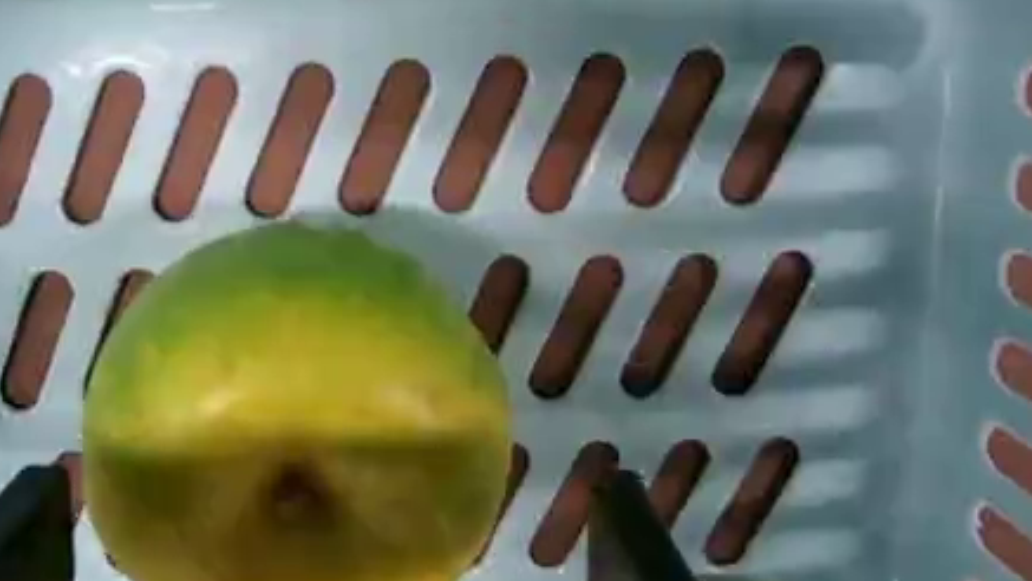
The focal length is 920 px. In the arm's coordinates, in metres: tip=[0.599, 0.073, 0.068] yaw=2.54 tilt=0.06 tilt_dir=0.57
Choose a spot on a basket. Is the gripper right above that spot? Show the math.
Basket: at (336, 83)
Where the gripper would land: (335, 487)
Error right in the picture ~ -0.005 m
Error up in the picture ~ 0.063 m
Picture right, in the arm's axes = (cos(yaw), sin(yaw)) = (cos(2.54), sin(2.54)) = (-0.824, 0.566)
Picture up, in the arm's axes = (-sin(yaw), cos(yaw)) = (-0.566, -0.824)
Move = error right * picture right + error up * picture up = -0.005 * (-0.824, 0.566) + 0.063 * (-0.566, -0.824) = (-0.032, -0.055) m
Target = tip + move = (0.599, 0.073) + (-0.032, -0.055) = (0.567, 0.018) m
Distance to move = sqrt((-0.032)**2 + (-0.055)**2) = 0.064 m
Lined up (within 0.02 m)? 0.064 >= 0.02, so no
